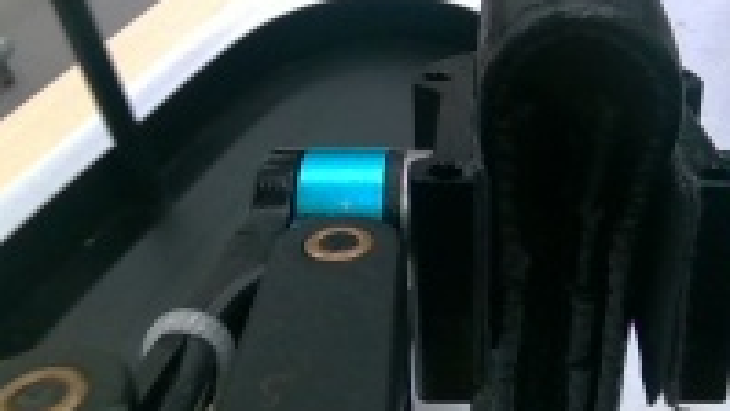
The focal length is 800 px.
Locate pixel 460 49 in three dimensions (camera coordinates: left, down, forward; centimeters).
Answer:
(-4.9, -7.9, 39.5)

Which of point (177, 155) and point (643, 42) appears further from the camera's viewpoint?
point (177, 155)

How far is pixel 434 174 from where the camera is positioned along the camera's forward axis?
0.082 meters

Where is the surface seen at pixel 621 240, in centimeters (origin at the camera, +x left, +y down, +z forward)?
(-2.8, 0.4, 8.4)

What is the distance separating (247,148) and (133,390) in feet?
1.059

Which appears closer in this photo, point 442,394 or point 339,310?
point 339,310

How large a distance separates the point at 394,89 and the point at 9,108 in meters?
1.353

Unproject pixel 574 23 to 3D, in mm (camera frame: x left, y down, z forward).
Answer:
(-21, -18, 75)

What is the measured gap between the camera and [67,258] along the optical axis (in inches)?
13.46

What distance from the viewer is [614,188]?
0.269ft

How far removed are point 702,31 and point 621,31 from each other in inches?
14.08

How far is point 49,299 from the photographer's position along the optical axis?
13.05 inches

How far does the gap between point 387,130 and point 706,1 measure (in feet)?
0.636

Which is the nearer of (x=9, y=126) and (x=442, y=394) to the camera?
(x=442, y=394)

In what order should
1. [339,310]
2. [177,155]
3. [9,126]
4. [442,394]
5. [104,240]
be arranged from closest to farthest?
[339,310]
[442,394]
[104,240]
[177,155]
[9,126]

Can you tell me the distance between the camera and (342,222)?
7.9cm

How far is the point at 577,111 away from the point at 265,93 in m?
0.338

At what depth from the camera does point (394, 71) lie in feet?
1.338

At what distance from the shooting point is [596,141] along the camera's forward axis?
81 millimetres

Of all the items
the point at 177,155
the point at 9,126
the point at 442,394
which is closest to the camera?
the point at 442,394

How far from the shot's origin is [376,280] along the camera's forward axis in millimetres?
70

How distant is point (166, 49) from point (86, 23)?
179 millimetres

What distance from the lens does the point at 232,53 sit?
39.1 centimetres
